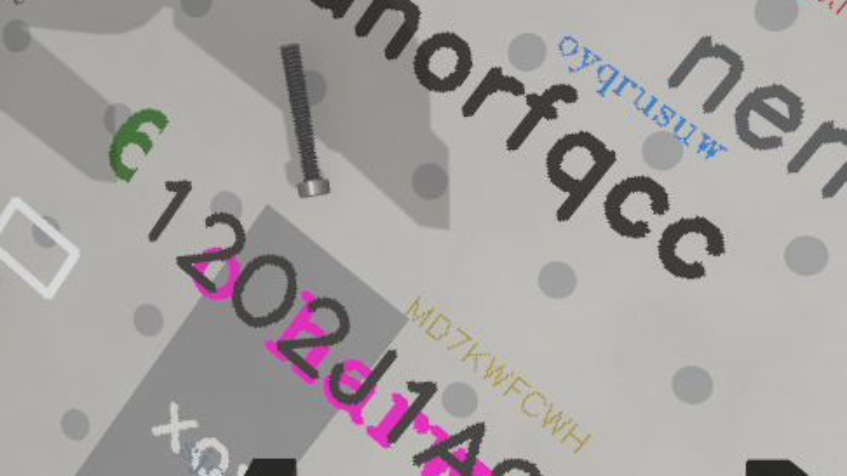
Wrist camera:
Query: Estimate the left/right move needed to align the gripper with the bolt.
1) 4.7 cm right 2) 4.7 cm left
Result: 2
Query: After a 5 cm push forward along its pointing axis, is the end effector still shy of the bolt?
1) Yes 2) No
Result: 1
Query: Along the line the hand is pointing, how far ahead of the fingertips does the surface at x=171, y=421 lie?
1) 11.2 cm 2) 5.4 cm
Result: 1
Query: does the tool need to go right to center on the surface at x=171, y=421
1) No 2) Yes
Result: 1
